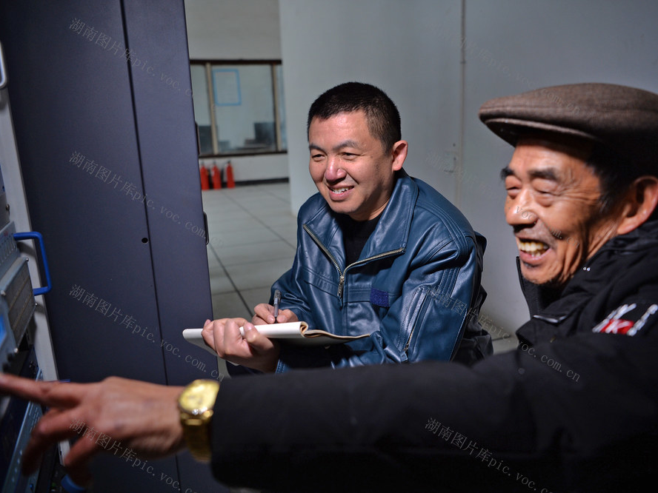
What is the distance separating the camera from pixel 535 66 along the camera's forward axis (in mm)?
2250

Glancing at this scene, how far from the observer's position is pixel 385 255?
1.30 m

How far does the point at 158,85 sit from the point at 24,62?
317 millimetres

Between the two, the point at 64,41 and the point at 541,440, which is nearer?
the point at 541,440

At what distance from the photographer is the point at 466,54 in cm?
268

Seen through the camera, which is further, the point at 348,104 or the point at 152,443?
the point at 348,104

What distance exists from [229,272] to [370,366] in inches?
141

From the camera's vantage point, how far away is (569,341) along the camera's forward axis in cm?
66

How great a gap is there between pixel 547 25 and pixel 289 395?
2.27m

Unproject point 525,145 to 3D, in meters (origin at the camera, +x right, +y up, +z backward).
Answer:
(0.38, 0.19, -0.86)

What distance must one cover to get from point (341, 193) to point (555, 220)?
2.31ft

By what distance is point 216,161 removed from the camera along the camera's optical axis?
898 centimetres

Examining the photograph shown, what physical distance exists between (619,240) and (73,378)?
1459 mm

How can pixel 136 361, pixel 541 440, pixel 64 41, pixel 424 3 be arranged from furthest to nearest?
pixel 424 3
pixel 136 361
pixel 64 41
pixel 541 440

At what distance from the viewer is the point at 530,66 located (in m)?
2.28

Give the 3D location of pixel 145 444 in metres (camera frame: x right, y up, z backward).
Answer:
(-0.26, -0.28, -0.65)

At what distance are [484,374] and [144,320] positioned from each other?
1062 mm

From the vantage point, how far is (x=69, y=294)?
1.31 metres

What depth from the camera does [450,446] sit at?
0.62 metres

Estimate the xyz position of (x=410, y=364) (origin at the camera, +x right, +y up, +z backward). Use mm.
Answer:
(125, -180, -685)

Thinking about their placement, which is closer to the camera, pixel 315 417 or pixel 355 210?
pixel 315 417

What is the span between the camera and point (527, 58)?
2293 mm

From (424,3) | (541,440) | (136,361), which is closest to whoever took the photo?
(541,440)
